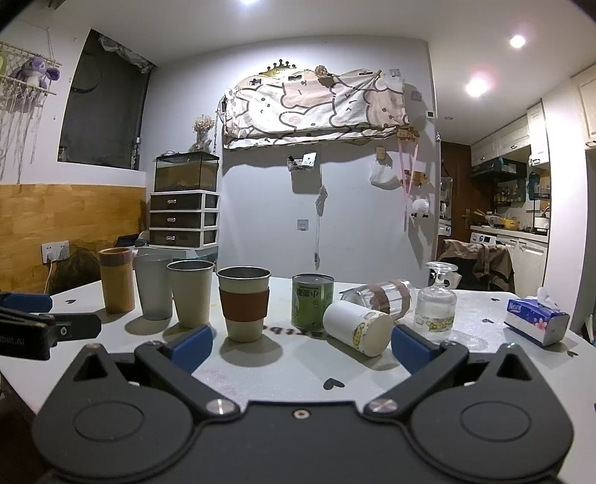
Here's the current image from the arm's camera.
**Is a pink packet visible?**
No.

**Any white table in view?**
Yes.

